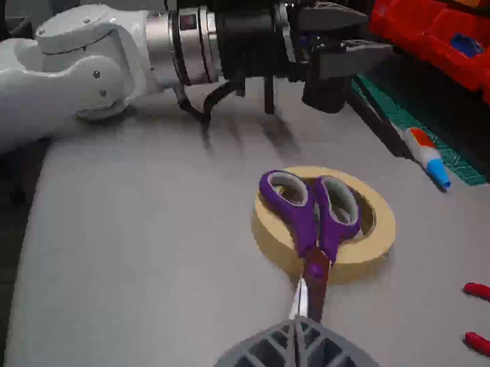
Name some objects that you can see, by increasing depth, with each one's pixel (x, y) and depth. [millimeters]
masking tape roll: [359, 257]; 237 mm
green cutting mat: [397, 114]; 499 mm

